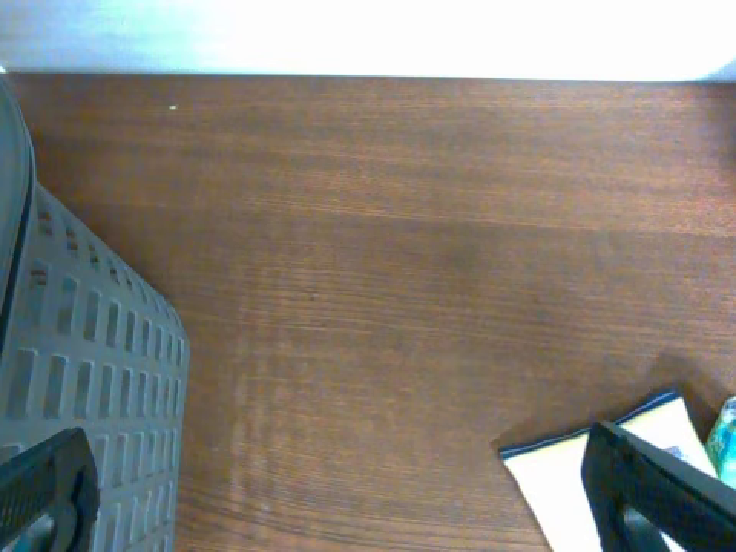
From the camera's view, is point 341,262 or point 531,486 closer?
point 531,486

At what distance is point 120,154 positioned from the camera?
1.603 ft

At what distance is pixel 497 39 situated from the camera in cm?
44.2

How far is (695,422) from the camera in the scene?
0.394 metres

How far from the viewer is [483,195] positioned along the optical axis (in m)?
0.455

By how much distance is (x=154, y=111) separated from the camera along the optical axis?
1.641ft

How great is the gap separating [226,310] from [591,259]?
12.58 inches

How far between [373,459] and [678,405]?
23.4 cm

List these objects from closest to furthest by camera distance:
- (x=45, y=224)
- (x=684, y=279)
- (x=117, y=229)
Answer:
(x=45, y=224)
(x=684, y=279)
(x=117, y=229)

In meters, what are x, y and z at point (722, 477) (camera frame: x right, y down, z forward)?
(0.245, 0.140, 0.354)

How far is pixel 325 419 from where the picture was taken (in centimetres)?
40.8

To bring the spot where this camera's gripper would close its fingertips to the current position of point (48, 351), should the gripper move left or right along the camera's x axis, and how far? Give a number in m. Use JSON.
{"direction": "left", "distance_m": 0.133}

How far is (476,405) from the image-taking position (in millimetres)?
405

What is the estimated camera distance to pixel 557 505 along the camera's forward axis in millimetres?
379

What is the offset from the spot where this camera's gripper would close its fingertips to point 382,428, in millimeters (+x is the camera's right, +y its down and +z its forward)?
(17, 89, 309)

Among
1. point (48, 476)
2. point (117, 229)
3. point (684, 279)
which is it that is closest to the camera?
point (48, 476)

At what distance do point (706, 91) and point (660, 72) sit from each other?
0.047 meters

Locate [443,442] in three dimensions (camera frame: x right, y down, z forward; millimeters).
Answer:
(60, 132, 399)

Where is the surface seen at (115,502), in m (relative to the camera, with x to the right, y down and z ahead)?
(-0.145, 0.130, 0.277)

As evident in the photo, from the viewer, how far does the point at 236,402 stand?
16.36 inches

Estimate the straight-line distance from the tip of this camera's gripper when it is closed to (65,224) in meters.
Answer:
0.202

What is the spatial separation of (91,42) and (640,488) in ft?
1.888

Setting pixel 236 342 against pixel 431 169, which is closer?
pixel 236 342

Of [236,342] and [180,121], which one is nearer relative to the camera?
[236,342]

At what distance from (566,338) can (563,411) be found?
0.194ft

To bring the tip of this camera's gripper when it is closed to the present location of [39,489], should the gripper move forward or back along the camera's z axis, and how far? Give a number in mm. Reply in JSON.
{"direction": "back", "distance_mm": 18}

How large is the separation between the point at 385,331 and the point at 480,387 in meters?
0.089
